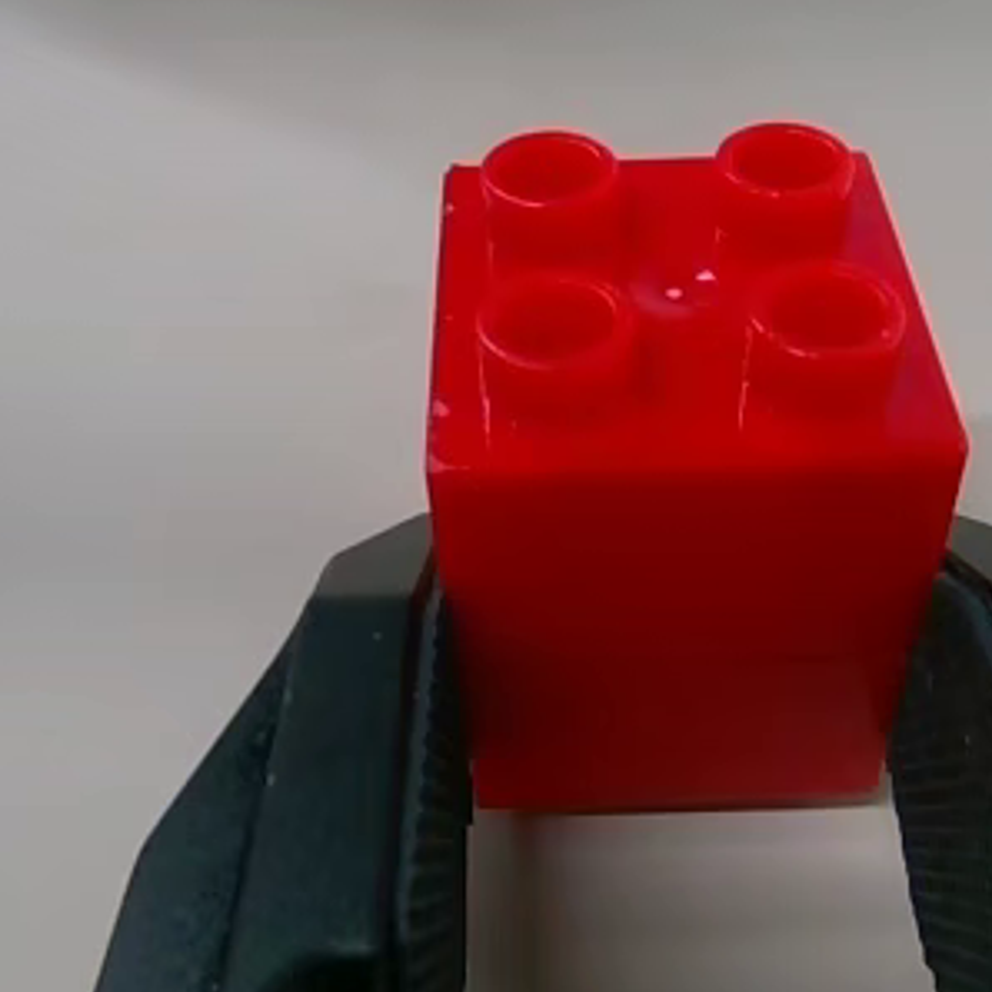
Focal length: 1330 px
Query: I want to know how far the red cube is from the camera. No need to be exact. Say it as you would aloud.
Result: seventy-five millimetres
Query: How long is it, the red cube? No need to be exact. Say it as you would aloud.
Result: forty-six millimetres
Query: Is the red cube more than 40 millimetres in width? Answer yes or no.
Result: no
